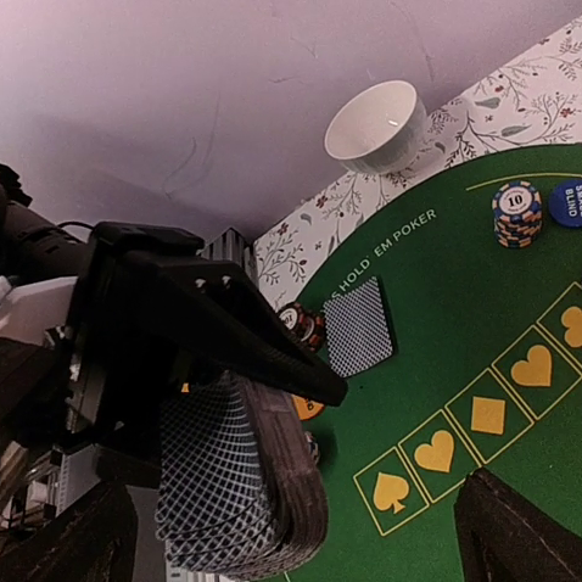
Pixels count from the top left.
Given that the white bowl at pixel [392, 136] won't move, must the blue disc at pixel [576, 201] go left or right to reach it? left
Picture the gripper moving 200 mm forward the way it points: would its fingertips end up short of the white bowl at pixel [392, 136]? yes
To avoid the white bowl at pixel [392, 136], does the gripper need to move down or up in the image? down
